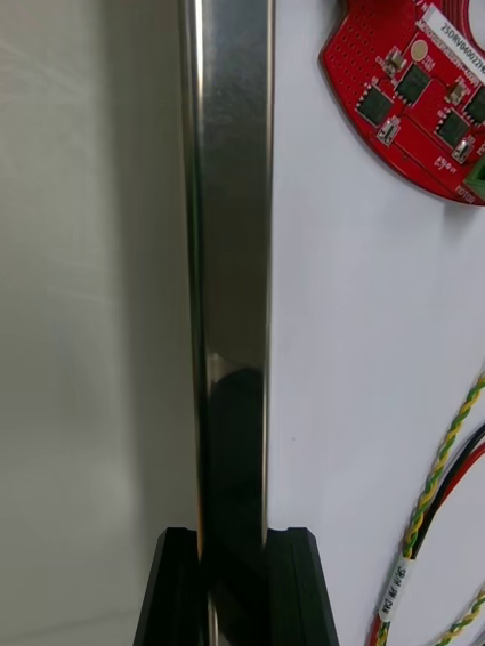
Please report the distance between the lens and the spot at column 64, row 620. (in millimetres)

It's roughly 143 millimetres from the lens.

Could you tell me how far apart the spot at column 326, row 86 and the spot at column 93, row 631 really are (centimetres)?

Looks like 18 centimetres.

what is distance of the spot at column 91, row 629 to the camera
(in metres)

It's 0.15 metres away.

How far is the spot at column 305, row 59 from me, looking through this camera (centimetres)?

11 centimetres from the camera.

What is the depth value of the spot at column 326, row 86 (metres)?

Somewhere near 0.11 metres.

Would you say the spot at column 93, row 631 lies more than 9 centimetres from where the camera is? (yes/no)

yes

